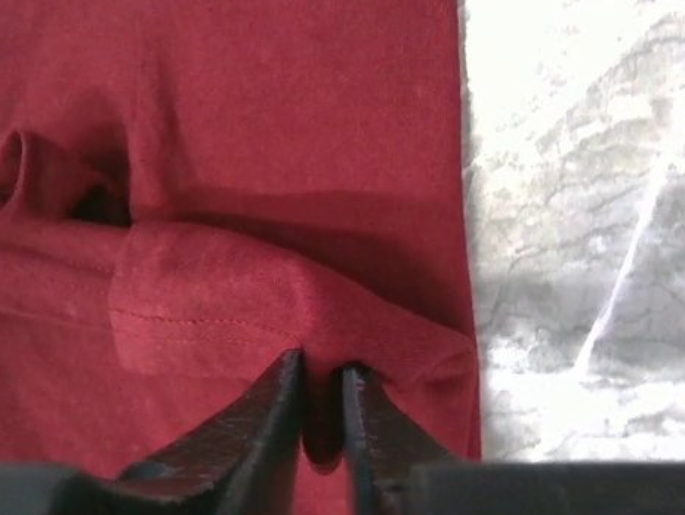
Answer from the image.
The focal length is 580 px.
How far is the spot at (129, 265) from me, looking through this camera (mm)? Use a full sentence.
The spot at (129, 265) is at a depth of 168 mm.
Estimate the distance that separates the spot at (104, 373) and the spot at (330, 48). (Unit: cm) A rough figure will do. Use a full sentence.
In the real scene, the spot at (104, 373) and the spot at (330, 48) are separated by 15 cm, point to point.
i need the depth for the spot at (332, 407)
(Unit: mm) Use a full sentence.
In this image, the depth of the spot at (332, 407) is roughly 140 mm.
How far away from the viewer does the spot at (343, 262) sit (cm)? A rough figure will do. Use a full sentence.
The z-distance from the camera to the spot at (343, 262) is 17 cm.
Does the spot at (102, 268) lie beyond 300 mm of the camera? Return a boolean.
False
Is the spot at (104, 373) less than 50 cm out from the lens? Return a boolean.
True
